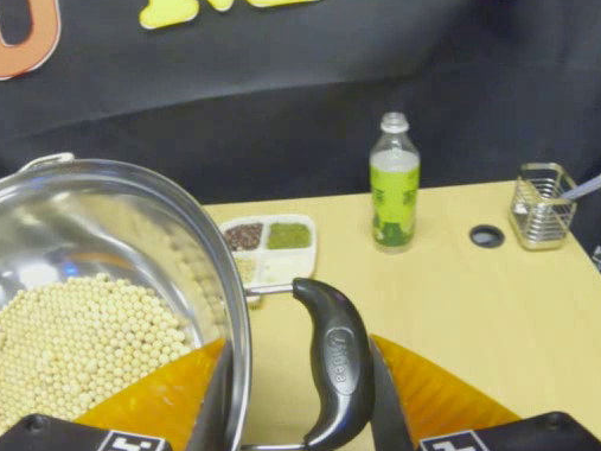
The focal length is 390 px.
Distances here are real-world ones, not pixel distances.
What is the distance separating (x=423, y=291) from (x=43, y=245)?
0.424 metres

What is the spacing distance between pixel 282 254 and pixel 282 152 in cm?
29.1

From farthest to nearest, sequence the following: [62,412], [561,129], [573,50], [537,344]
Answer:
[561,129], [573,50], [537,344], [62,412]

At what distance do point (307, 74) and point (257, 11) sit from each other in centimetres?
16.3

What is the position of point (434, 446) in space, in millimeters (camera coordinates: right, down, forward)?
(31, 60, 71)

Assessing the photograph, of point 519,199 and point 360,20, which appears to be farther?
point 360,20

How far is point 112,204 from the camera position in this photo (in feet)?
0.698

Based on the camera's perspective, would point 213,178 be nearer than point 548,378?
No

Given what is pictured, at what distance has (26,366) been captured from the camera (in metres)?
0.180

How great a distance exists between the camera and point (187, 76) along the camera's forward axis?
637mm

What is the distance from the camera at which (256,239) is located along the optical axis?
1.870 feet

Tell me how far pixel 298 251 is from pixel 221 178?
1.058 ft

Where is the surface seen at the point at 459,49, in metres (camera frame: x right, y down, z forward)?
(0.302, -0.367, 0.593)

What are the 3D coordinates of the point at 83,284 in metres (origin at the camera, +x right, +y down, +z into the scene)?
(-0.149, 0.049, 0.229)

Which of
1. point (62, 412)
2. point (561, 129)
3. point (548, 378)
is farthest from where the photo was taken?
point (561, 129)

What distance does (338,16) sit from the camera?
57.0cm

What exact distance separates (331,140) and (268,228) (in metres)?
0.259

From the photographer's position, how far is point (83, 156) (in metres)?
0.720

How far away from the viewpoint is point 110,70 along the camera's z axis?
61.3 centimetres

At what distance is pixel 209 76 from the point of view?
0.639 meters

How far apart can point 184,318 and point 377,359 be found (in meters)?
0.121

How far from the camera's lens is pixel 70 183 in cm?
21.0
